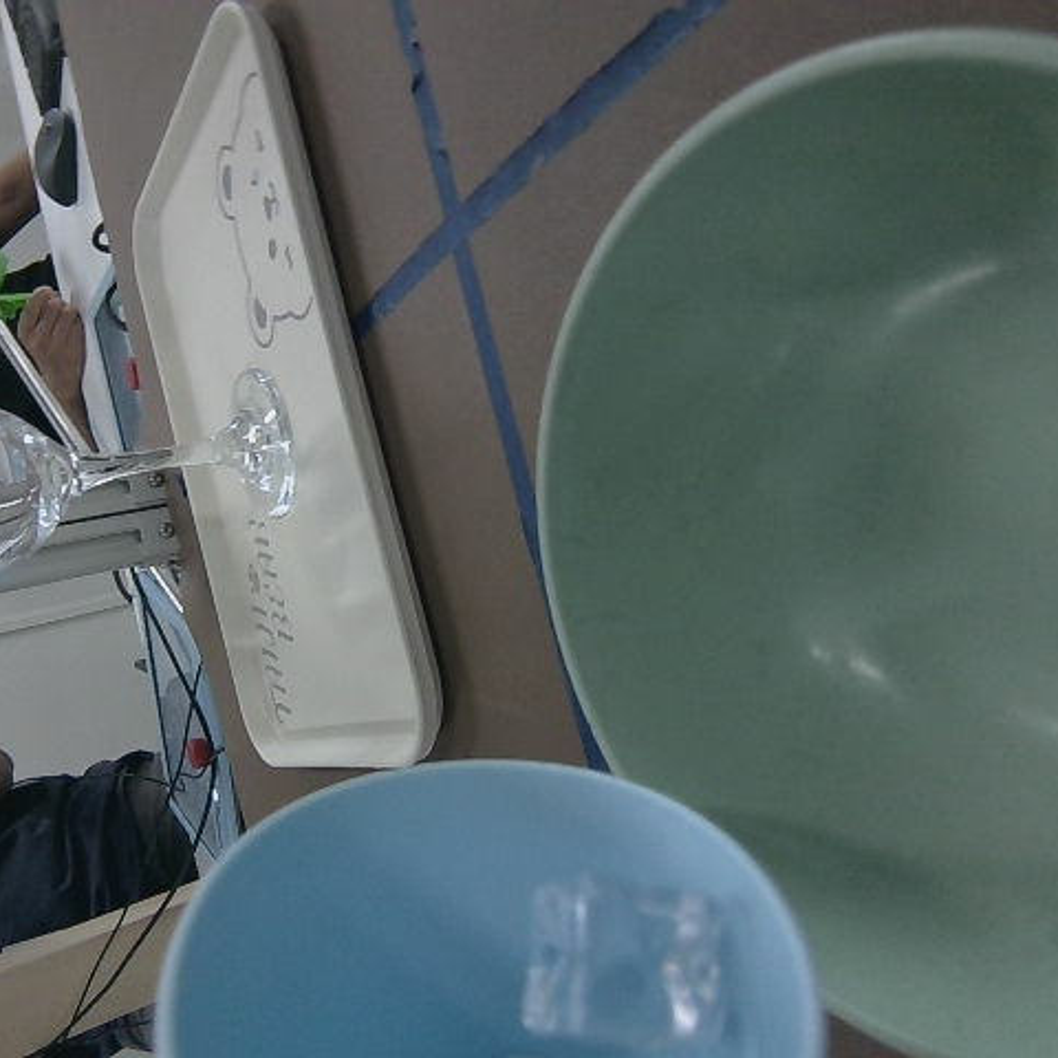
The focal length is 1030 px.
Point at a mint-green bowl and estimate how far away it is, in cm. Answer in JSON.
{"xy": [827, 417], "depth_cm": 18.7}
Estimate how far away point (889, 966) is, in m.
0.16
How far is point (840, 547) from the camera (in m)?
0.19
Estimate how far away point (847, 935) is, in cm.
16.4
